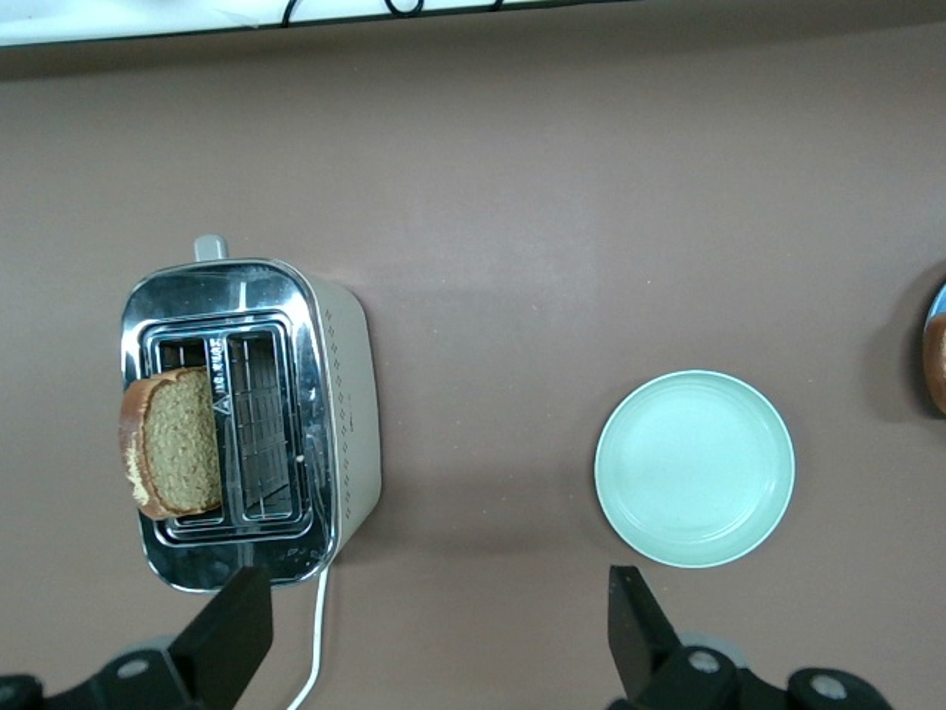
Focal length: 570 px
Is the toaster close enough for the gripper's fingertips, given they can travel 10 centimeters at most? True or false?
false
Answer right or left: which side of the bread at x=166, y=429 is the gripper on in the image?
right
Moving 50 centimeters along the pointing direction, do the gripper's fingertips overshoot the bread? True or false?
true
